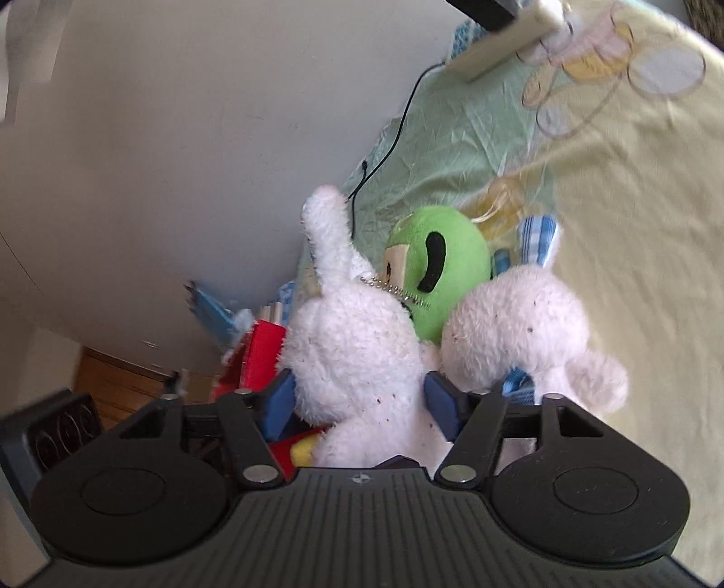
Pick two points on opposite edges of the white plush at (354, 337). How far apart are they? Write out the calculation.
Actual size ~ 5.9 cm
Edges: (279, 363), (409, 319)
Size in pixels = sqrt((409 - 279)**2 + (363 - 319)**2) = 137 px
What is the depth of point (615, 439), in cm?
5.6
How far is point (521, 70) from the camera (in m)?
0.251
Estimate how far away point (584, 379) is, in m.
0.116
